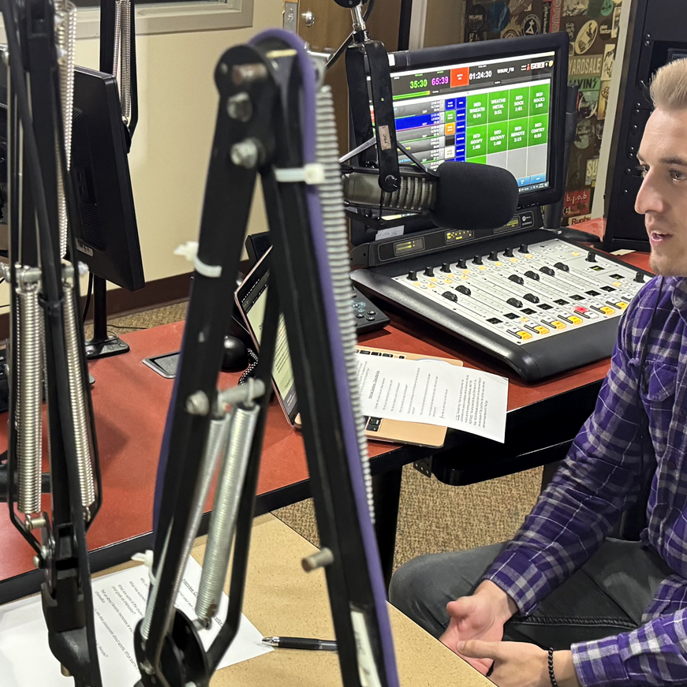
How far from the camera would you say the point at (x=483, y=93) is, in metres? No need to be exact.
2.1 metres
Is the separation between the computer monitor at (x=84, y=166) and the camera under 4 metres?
yes
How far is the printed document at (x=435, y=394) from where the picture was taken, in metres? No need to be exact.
1.8 metres
